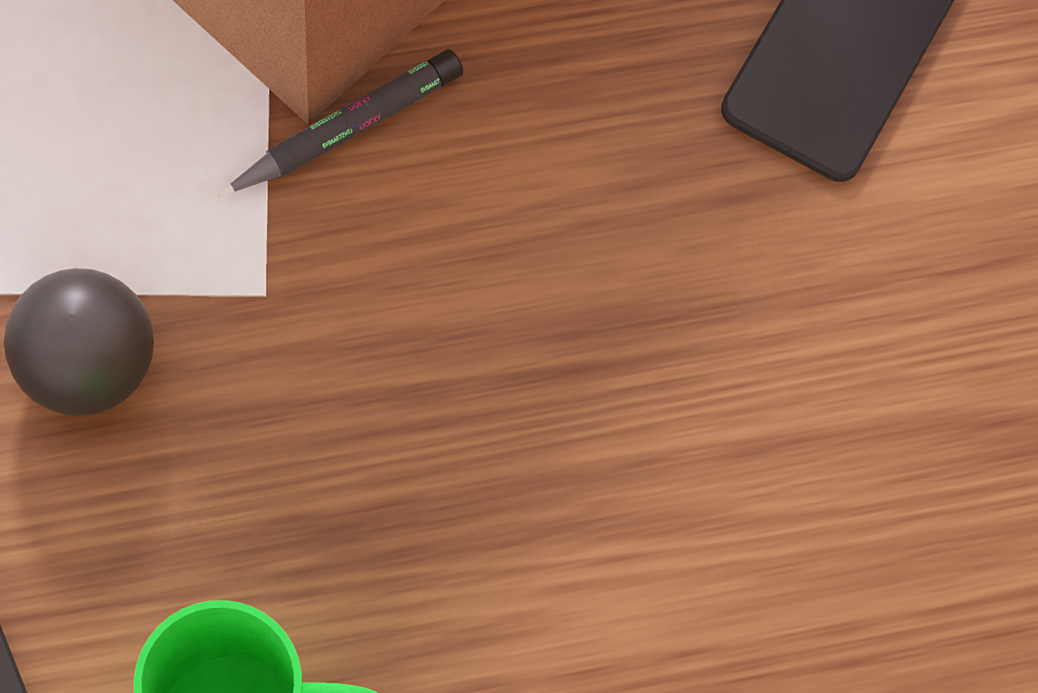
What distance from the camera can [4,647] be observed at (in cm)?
110.0

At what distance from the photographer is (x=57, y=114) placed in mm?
1189

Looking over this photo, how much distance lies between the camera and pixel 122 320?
1.10 metres

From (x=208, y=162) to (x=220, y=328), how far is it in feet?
0.27

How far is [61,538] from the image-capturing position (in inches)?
44.32

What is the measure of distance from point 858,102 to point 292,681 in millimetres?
401

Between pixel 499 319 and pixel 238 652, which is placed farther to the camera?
pixel 499 319

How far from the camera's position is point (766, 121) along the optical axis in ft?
3.96

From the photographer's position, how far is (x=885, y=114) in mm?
1211

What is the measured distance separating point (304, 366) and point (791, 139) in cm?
26.1

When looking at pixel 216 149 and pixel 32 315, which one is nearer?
pixel 32 315

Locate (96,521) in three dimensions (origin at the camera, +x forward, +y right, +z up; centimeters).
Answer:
(112.9, -19.2, -8.0)

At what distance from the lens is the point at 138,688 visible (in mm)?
1001

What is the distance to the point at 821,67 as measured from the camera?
3.992ft

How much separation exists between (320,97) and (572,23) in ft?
0.44

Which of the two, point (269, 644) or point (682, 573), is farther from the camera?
point (682, 573)

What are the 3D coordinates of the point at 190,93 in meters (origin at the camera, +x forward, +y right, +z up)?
(1.197, -0.158, 0.122)
